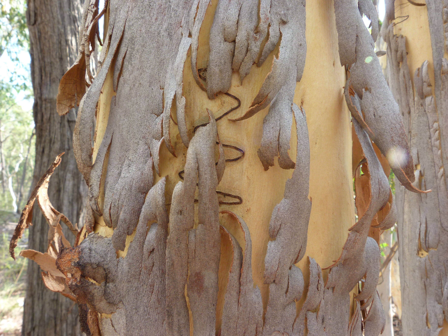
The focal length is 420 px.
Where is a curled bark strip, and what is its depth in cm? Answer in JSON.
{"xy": [93, 99], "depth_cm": 34.2}
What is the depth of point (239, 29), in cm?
31.1
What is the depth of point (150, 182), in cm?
31.8
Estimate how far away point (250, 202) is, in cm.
31.2
